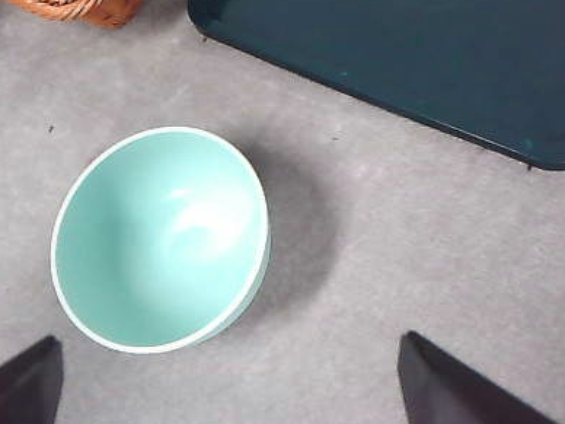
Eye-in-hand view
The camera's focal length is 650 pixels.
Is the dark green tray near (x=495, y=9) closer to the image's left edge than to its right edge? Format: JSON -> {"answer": "no"}
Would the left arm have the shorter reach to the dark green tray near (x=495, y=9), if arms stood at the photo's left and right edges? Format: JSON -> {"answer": "no"}
